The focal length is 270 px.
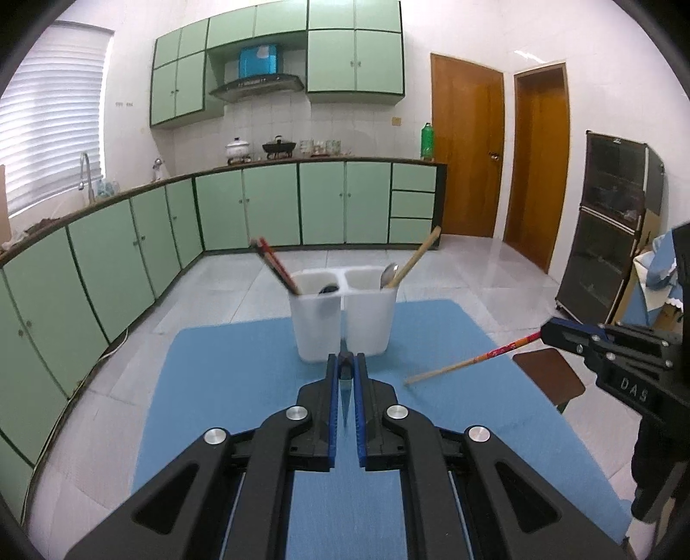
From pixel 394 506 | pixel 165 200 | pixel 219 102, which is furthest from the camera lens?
pixel 219 102

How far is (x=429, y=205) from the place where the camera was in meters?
2.044

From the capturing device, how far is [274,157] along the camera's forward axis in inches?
81.50

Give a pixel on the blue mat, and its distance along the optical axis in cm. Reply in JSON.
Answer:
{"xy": [242, 388], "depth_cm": 33.9}

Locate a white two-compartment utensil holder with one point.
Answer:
(343,315)

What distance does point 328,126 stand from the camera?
216.1 cm

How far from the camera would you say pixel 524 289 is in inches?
65.21

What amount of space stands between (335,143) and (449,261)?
1.342m

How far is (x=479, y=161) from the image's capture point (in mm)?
2318

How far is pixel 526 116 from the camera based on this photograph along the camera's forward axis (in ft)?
6.094

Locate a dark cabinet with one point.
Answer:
(604, 232)

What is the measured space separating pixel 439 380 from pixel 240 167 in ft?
6.963

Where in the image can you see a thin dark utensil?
(345, 388)

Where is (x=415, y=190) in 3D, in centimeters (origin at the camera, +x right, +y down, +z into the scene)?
(56.0, -82.7, 198.1)

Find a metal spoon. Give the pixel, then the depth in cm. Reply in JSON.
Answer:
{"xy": [388, 275], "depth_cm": 37.9}

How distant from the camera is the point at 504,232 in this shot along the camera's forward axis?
8.488 feet

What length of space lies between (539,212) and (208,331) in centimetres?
288.0

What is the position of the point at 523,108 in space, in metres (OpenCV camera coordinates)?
(1.910, -1.980, 1.820)

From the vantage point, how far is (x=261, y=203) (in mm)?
2008

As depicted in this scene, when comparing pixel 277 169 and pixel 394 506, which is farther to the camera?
pixel 277 169

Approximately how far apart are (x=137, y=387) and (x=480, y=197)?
10.837 ft

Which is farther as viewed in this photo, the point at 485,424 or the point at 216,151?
the point at 216,151

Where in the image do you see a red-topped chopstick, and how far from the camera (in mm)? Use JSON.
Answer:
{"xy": [278, 265], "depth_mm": 287}
